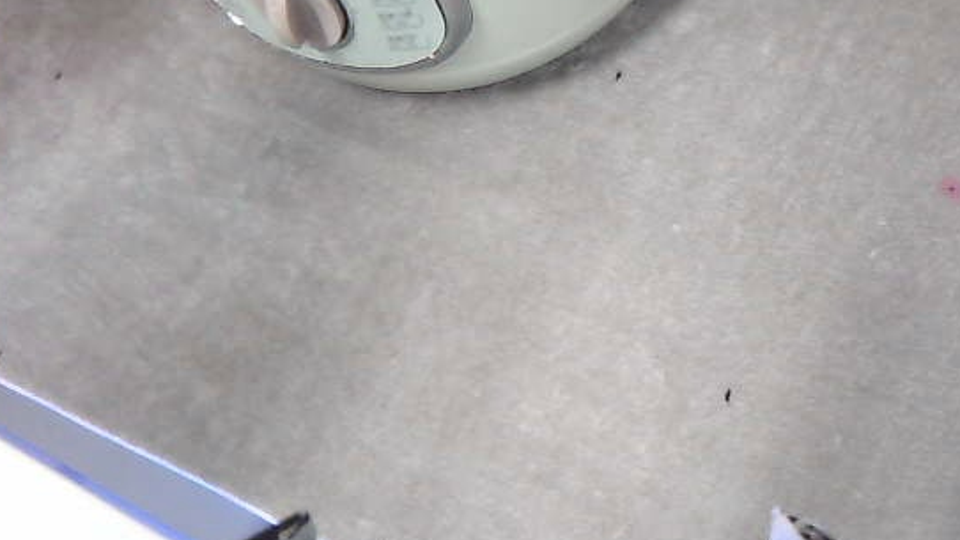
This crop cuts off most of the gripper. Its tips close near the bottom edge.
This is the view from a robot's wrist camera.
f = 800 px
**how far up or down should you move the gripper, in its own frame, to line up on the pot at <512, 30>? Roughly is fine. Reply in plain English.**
The gripper should go 3 inches up.

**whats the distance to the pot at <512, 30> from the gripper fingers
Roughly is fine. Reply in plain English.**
approx 10 inches

